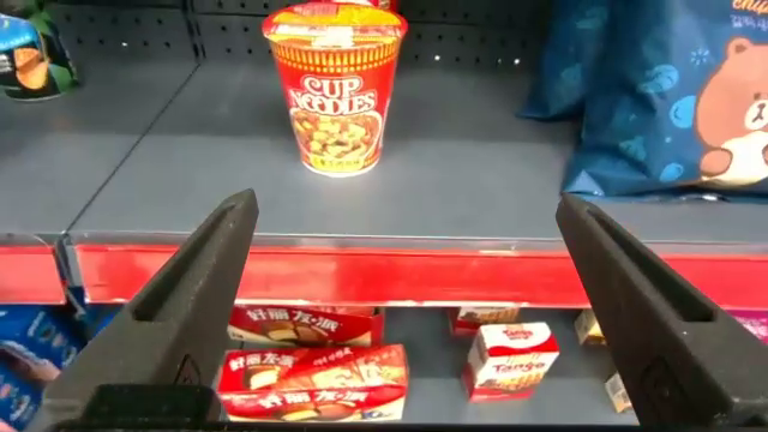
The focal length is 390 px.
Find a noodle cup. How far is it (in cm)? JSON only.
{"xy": [336, 89], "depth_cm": 24.7}
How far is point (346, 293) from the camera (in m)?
0.263
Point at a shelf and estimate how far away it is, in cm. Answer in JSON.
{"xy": [481, 168], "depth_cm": 31.8}
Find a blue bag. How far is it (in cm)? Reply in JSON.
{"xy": [672, 97], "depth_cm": 24.7}
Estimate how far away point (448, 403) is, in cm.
59.0
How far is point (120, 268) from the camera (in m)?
0.255
